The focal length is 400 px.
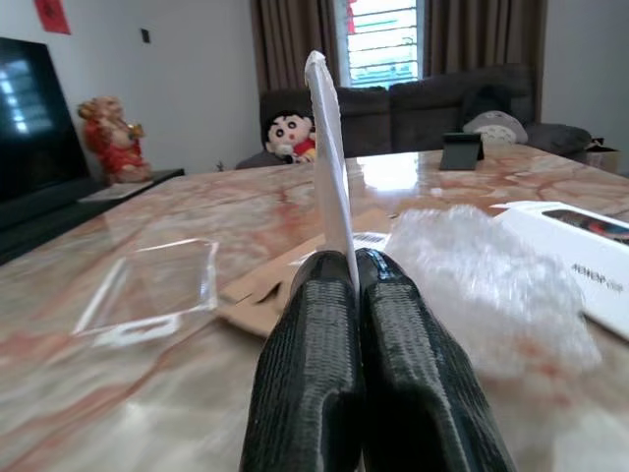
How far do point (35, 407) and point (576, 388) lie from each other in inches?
12.75

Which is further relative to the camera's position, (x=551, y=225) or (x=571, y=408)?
(x=551, y=225)

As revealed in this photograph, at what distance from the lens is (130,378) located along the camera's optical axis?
27.5cm

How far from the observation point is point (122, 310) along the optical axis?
36.4cm

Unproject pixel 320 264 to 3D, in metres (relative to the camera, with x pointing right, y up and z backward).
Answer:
(0.001, -0.006, -0.082)

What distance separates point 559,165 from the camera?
700mm

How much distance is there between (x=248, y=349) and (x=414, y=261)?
147mm

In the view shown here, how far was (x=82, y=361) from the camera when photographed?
0.989ft

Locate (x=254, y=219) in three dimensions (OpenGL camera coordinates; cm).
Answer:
(-9.2, 2.3, -58.1)

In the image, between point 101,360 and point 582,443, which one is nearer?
point 582,443

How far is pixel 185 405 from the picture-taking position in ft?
0.791

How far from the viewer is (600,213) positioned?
446mm

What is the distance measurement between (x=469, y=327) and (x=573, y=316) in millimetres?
49

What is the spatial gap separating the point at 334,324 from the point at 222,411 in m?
0.199

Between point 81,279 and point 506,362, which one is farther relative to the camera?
point 81,279

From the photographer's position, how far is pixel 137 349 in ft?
1.000

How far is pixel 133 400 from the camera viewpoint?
0.254 meters
